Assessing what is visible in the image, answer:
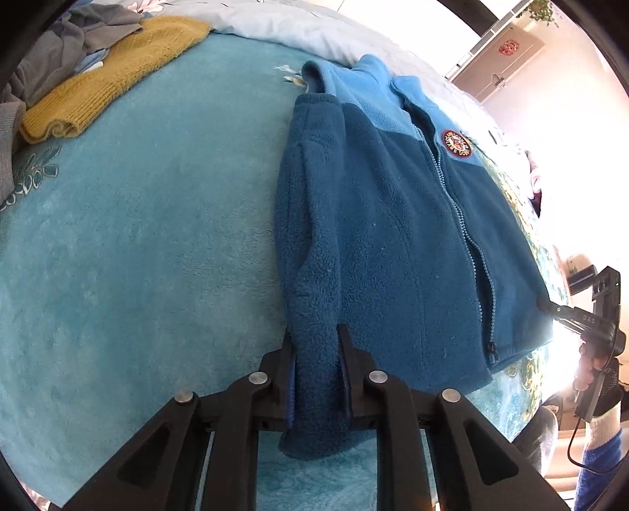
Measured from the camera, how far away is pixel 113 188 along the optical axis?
0.115 metres

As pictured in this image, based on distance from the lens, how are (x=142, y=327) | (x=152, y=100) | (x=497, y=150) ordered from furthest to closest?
1. (x=497, y=150)
2. (x=152, y=100)
3. (x=142, y=327)

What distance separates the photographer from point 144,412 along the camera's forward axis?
3.25 inches

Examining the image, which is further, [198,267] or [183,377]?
[198,267]

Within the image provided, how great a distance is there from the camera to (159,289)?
11.0 cm

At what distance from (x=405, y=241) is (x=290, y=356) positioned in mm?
127

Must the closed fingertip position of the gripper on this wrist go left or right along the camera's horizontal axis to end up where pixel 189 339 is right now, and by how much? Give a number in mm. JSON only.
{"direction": "left", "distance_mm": 63}

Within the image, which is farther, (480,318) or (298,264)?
(480,318)

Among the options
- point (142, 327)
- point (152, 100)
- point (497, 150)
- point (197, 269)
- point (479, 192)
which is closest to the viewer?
point (142, 327)

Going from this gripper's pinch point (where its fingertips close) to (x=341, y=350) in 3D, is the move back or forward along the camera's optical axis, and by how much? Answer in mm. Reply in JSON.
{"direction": "back", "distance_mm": 31}

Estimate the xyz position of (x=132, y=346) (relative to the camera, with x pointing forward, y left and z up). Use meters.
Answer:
(0.093, 0.092, -0.038)

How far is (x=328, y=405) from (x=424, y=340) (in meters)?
0.092

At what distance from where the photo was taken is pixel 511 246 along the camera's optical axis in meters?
0.250

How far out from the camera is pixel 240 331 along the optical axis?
0.121 metres

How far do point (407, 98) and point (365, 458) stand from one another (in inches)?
17.88

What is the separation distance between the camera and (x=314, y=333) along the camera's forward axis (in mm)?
105

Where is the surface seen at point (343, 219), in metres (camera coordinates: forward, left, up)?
(0.159, -0.020, 0.034)

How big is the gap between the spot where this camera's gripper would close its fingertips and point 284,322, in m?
0.017

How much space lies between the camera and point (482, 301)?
0.194 m

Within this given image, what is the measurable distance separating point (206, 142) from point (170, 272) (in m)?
0.114

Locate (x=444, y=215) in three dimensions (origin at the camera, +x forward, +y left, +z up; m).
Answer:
(0.210, -0.130, 0.054)

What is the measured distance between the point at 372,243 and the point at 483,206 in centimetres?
22.2

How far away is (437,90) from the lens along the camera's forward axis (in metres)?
0.415

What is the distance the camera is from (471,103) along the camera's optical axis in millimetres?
556

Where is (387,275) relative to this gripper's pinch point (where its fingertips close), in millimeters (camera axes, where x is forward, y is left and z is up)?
(26, -49, 32)

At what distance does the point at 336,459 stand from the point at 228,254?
137 millimetres

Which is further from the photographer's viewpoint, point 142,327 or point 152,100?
point 152,100
